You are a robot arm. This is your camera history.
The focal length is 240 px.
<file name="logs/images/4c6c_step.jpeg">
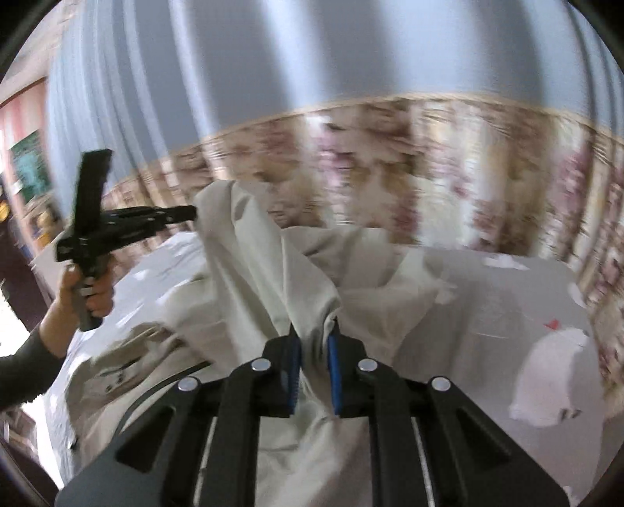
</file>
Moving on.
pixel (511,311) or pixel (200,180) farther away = pixel (200,180)
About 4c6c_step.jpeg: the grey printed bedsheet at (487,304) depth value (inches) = 9.6
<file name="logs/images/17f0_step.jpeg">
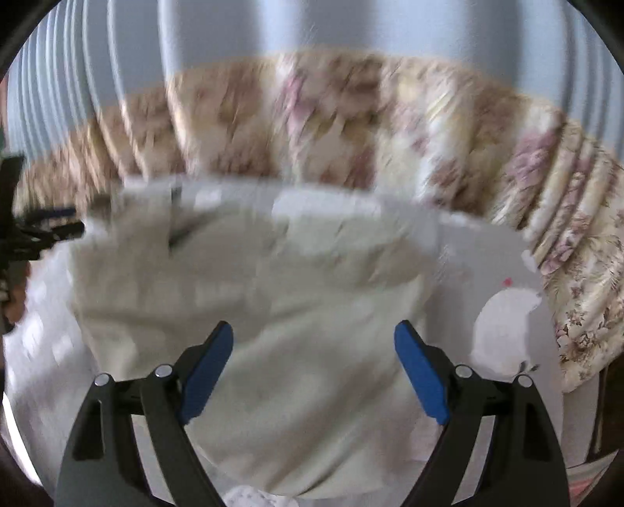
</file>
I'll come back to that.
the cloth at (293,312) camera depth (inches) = 9.4
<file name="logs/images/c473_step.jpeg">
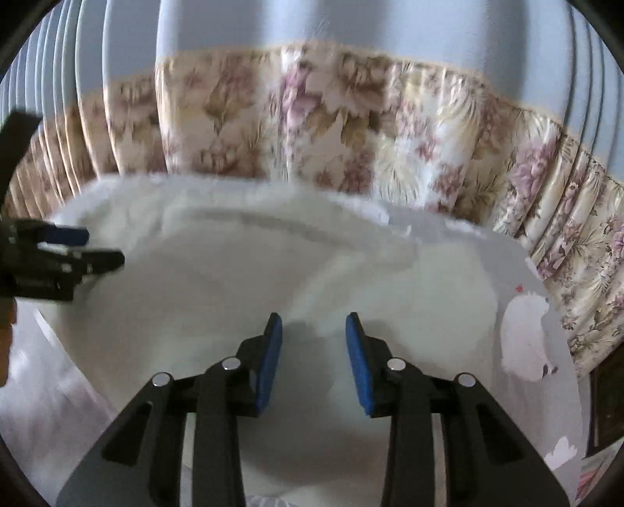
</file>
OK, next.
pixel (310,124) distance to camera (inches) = 14.0
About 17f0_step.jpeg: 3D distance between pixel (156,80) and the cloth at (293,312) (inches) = 25.4
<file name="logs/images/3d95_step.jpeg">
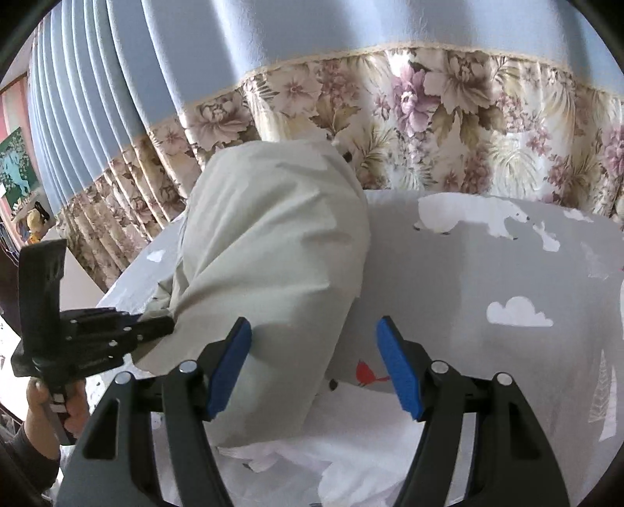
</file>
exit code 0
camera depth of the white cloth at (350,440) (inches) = 5.4
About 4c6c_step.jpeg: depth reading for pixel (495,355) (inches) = 7.4
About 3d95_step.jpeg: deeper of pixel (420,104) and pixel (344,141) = pixel (344,141)
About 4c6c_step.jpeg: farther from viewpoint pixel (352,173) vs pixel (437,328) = pixel (352,173)
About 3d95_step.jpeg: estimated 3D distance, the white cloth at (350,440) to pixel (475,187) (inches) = 19.5
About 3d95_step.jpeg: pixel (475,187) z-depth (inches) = 15.9
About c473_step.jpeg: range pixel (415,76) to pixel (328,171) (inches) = 9.6
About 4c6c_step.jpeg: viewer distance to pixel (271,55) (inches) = 13.8
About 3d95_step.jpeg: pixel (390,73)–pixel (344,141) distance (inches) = 6.8
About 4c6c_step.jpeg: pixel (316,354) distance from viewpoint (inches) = 4.5
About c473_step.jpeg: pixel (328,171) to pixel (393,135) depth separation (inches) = 2.3
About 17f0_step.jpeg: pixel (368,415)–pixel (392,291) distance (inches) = 5.5
